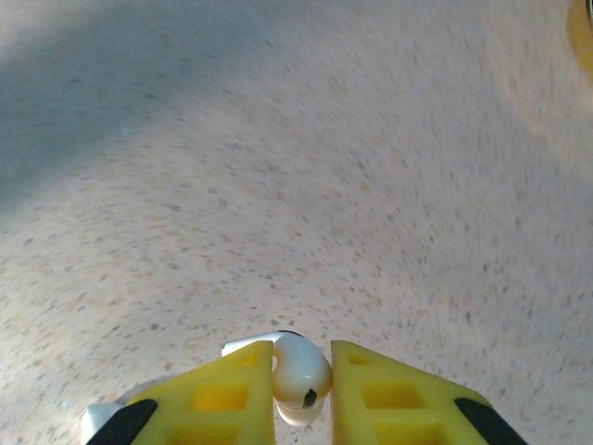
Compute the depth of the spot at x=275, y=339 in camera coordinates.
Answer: 9.5 centimeters
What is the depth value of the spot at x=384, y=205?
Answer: 22.9 centimeters
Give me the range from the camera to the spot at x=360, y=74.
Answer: 26.0 centimeters
